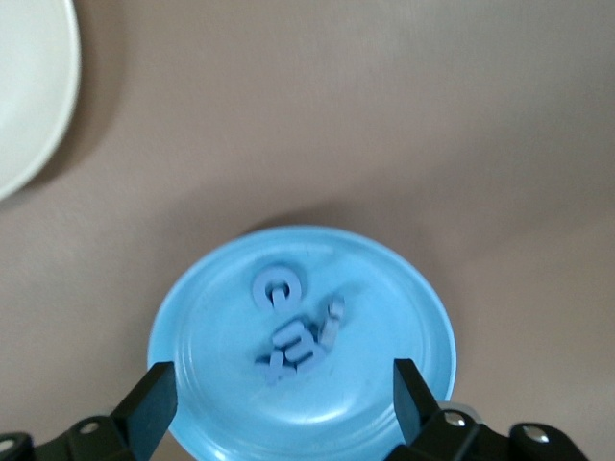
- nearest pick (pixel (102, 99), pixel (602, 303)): Pixel (102, 99)
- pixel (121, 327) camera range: 0.257 metres
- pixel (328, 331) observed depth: 0.248 metres
